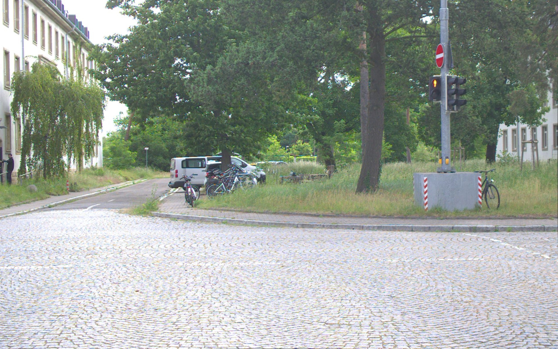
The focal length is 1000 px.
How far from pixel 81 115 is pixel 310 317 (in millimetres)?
45345

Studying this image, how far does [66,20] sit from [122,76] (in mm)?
29824

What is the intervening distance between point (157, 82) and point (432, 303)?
34332 millimetres

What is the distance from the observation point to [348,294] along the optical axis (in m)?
11.2

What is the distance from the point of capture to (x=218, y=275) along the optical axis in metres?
13.1

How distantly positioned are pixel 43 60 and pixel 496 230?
46826mm

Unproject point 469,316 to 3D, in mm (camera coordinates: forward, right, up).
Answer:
(9644, 1867, -1400)

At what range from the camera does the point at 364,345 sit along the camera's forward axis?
8034 mm

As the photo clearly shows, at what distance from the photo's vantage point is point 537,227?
70.1ft

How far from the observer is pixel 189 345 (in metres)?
8.01

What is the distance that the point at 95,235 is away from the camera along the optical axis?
2014 centimetres

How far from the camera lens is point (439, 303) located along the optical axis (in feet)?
34.6

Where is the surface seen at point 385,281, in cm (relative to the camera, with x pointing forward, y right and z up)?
(1232, 134, -136)

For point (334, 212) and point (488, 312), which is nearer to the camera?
point (488, 312)

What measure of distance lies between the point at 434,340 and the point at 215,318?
2243mm

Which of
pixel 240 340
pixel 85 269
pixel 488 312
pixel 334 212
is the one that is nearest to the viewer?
pixel 240 340

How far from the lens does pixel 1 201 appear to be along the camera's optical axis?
35372mm

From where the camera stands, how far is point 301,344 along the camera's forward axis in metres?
8.13

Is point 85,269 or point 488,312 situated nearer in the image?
point 488,312

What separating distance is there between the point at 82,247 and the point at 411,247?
5.65 meters

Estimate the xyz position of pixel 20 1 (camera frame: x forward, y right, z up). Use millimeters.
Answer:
(56134, -14477, 9488)

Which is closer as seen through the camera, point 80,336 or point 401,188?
point 80,336

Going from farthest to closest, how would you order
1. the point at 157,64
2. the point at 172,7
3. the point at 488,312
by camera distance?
the point at 157,64 > the point at 172,7 > the point at 488,312
